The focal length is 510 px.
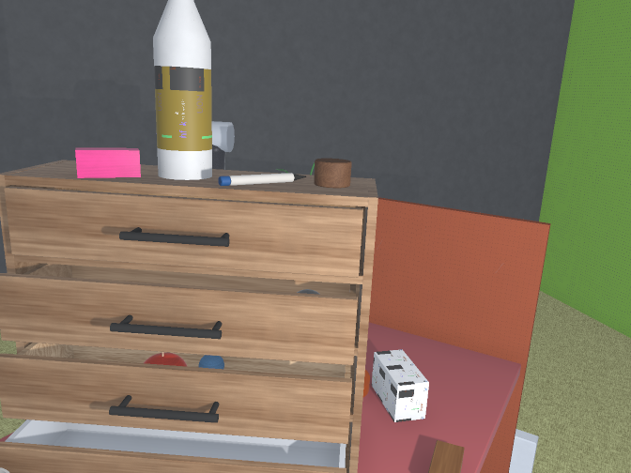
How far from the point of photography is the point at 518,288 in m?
1.120

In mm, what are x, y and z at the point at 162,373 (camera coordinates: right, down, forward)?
(-198, 177, 677)

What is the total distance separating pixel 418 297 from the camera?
1252 millimetres

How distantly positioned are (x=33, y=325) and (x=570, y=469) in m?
2.081

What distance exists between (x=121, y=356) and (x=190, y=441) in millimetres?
179

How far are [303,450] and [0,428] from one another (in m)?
1.898

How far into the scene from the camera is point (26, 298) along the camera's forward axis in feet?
2.243

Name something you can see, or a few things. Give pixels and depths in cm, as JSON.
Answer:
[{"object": "marker", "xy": [258, 178], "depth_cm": 71.4}, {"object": "box", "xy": [400, 386], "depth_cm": 91.0}, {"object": "block", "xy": [107, 162], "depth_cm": 70.9}, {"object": "cylinder", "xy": [332, 173], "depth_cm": 71.2}]

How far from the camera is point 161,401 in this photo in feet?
2.260

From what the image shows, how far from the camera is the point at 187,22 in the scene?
0.681m

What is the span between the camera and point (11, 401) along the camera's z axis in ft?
2.322

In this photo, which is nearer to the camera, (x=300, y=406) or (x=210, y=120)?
(x=300, y=406)

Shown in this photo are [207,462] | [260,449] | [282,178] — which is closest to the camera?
[207,462]

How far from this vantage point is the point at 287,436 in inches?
27.06

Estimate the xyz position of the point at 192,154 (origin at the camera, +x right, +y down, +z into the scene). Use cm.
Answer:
(-16.9, -11.4, 72.0)

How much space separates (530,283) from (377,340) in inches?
14.77

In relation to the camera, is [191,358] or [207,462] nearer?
[207,462]

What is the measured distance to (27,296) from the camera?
683mm
